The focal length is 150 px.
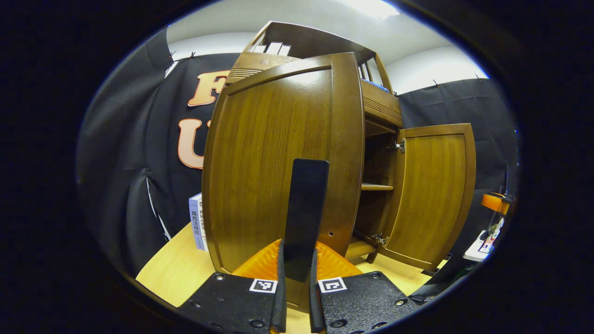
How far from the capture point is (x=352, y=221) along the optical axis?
0.127 metres

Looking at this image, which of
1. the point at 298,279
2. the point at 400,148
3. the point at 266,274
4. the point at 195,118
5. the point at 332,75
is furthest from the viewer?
the point at 195,118

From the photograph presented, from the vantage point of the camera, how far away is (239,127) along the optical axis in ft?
0.712

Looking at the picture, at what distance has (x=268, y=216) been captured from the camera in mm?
178

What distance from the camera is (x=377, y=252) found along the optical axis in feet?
1.420

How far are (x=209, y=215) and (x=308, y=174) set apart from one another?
25.2 cm

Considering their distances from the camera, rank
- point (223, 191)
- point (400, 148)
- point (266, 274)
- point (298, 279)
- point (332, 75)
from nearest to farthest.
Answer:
point (266, 274)
point (298, 279)
point (332, 75)
point (223, 191)
point (400, 148)

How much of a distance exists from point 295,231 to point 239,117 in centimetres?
21.0

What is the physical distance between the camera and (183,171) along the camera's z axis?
2.276ft

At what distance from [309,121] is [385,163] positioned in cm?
43.6

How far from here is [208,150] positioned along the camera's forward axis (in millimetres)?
251

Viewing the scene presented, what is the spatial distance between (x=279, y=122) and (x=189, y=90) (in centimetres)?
95.2

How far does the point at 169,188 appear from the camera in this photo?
0.671 meters

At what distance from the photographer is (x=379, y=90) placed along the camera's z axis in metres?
0.368

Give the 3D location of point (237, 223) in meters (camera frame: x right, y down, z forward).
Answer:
(-0.091, 0.098, 0.210)

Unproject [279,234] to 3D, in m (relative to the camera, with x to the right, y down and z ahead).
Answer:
(-0.019, 0.091, 0.168)

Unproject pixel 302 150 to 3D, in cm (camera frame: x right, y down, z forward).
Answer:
(0.9, -2.3, 16.2)

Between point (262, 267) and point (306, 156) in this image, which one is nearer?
point (262, 267)

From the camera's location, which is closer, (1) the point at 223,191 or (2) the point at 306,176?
(2) the point at 306,176

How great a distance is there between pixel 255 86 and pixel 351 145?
192 mm

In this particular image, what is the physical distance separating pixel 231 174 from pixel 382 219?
0.510 meters

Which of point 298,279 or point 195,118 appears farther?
point 195,118

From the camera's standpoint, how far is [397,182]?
0.406 m
